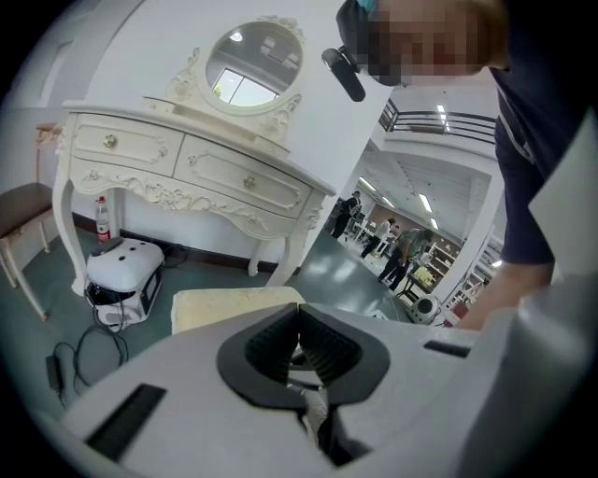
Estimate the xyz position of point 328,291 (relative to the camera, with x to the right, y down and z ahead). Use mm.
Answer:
(289, 557, 1296)

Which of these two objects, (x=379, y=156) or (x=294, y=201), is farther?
(x=379, y=156)

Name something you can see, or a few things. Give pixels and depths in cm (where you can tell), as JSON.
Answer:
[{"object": "seat", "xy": [234, 303], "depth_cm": 28.2}, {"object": "white box-like machine", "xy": [124, 271]}, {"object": "oval mirror", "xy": [255, 70]}]

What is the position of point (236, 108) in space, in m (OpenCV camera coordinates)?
(-0.290, -0.593, 0.499)

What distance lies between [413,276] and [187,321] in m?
2.872

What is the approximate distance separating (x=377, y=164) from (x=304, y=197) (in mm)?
4473

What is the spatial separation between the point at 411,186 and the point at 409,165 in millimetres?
1226

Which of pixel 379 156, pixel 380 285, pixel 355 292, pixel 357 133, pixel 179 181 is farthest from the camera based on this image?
pixel 379 156

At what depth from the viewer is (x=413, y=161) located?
7.490ft

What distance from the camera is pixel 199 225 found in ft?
2.441

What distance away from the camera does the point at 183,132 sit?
23.7 cm

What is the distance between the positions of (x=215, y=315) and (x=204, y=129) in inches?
16.16

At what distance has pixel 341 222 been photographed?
391.9 cm

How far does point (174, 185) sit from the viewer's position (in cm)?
28.3

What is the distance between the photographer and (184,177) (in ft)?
0.952

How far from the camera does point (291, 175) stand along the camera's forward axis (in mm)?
377

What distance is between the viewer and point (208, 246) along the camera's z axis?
824 millimetres

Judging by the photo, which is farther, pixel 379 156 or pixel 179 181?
pixel 379 156
